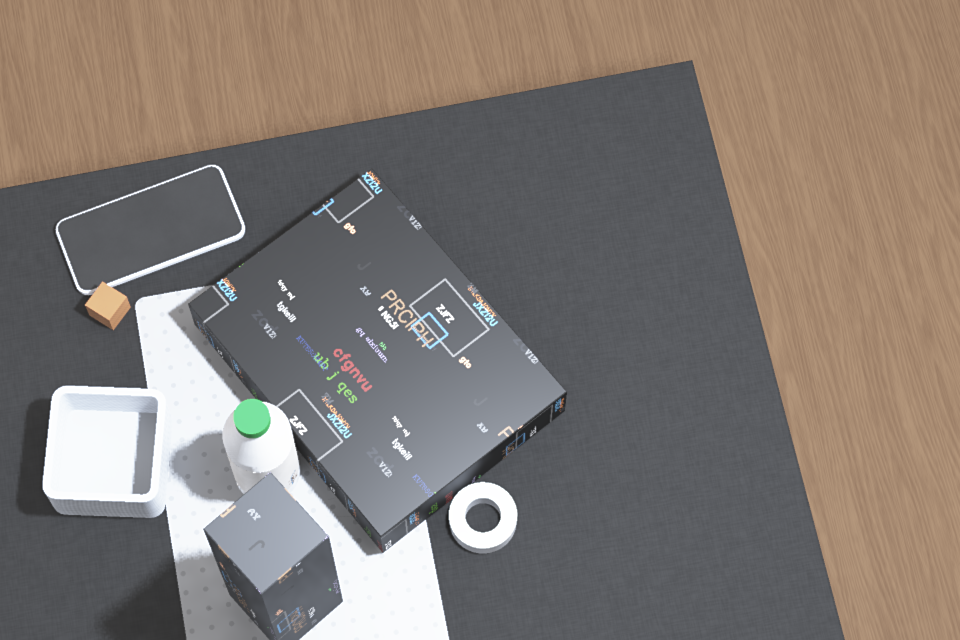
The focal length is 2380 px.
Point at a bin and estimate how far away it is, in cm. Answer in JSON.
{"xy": [108, 452], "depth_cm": 209.9}
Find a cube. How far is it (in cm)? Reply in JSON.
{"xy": [107, 305], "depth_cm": 212.4}
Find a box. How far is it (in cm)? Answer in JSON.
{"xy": [275, 561], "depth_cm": 184.5}
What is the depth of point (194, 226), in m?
2.170
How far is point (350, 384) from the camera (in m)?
2.067
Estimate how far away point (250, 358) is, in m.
2.075
